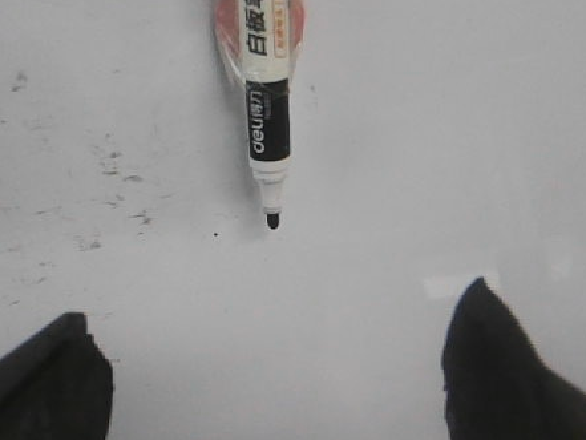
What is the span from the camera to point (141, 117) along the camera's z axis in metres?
0.231

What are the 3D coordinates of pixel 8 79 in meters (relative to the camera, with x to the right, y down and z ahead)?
(-0.097, -0.048, 0.220)

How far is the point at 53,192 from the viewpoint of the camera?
0.240 meters

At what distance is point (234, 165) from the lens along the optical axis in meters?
0.244

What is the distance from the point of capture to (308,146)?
0.803 feet

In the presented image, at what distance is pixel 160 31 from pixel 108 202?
68mm

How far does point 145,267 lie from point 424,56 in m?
0.134

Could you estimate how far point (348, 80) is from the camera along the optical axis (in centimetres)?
23.5

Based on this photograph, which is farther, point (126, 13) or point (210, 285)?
point (210, 285)

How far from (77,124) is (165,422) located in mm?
146

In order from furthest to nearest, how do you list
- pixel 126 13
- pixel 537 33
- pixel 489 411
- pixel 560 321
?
1. pixel 560 321
2. pixel 537 33
3. pixel 126 13
4. pixel 489 411

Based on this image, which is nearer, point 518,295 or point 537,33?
point 537,33

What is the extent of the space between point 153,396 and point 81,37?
159 millimetres

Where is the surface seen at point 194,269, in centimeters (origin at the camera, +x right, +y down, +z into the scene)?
(-4.0, 2.0, 26.3)

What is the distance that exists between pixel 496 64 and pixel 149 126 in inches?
5.02

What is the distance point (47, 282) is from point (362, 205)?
0.129 metres

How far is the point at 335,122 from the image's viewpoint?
0.242 meters

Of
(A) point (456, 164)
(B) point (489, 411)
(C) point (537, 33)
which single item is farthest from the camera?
(A) point (456, 164)

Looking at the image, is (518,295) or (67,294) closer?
(67,294)

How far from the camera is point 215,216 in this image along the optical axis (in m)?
0.253

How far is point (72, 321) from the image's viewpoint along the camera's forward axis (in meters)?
0.107

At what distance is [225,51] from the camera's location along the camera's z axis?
211 mm

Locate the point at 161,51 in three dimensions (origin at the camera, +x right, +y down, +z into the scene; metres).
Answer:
(-0.045, -0.058, 0.222)
